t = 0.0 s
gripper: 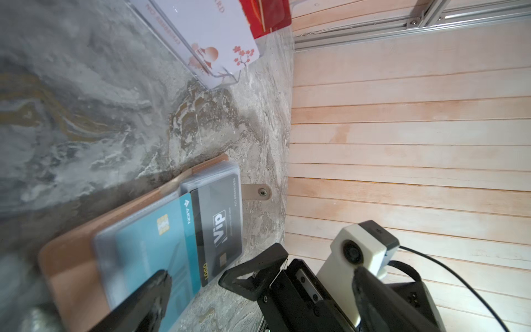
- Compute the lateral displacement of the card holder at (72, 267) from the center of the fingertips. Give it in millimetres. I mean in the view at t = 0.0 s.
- 79mm to the left
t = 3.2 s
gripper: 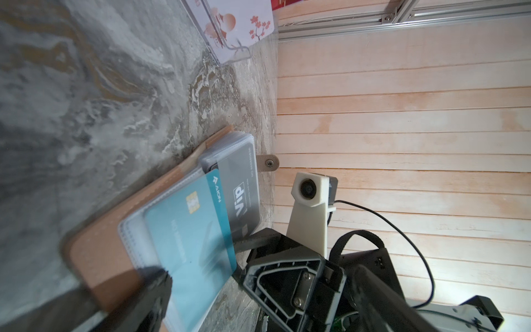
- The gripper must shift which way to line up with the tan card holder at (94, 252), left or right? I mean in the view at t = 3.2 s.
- Left
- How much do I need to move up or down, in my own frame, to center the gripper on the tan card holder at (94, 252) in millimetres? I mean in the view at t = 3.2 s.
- 32mm up
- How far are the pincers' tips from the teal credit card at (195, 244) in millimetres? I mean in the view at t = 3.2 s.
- 45mm
